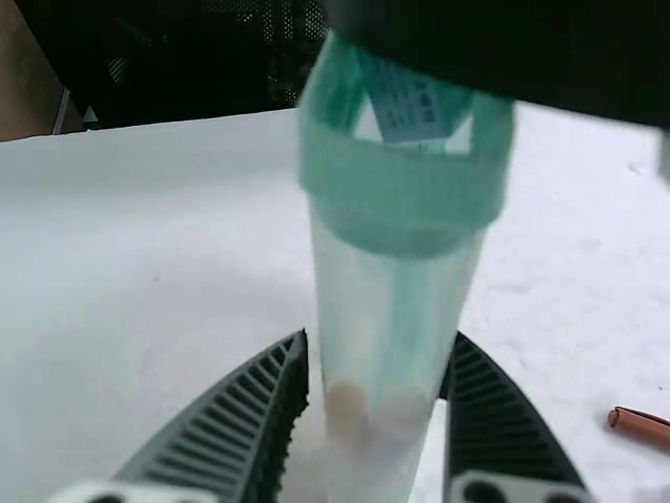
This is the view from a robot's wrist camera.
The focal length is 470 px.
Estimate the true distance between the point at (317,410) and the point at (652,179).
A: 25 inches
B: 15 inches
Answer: B
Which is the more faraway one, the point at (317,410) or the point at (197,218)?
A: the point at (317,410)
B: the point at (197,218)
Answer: B
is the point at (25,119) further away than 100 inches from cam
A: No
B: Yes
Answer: A
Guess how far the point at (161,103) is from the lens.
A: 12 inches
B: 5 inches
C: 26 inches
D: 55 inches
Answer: C
